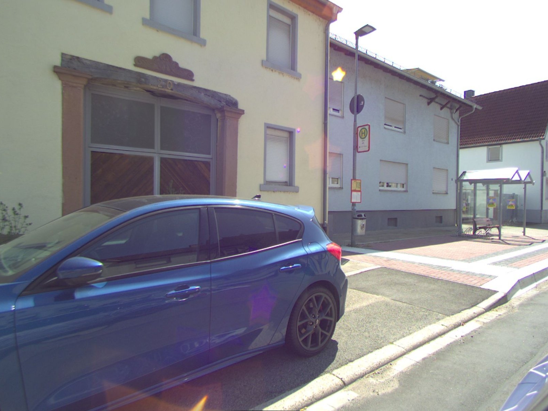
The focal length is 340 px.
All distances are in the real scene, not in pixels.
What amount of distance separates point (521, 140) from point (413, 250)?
71.9 ft

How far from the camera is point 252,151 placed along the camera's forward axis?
27.0ft

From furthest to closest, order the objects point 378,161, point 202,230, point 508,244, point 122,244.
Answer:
1. point 378,161
2. point 508,244
3. point 122,244
4. point 202,230

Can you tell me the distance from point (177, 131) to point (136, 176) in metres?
1.32

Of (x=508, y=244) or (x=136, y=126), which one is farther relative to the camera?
(x=508, y=244)

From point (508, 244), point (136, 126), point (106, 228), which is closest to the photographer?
point (106, 228)

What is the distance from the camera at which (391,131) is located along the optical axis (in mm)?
15551

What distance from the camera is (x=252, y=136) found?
824cm

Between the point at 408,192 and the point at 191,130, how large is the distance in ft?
40.5

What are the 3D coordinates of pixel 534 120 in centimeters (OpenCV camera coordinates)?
(1894, -597, 2510)

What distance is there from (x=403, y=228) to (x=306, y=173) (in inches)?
340

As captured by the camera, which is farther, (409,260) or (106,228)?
(409,260)

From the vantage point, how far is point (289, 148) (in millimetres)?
9258

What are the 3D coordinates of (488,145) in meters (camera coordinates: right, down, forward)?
(16.81, -4.52, 26.98)

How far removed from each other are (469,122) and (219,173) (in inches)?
1128

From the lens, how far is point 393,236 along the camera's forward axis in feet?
41.7

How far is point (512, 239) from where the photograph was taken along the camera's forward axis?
41.3 feet

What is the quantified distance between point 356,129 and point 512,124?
22400mm

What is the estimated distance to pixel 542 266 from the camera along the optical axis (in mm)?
7324

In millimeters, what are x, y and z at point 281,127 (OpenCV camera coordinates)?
(183, -1963, 8921)

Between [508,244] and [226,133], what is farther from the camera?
[508,244]

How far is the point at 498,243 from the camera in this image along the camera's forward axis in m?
11.5

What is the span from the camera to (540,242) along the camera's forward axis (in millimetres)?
11743
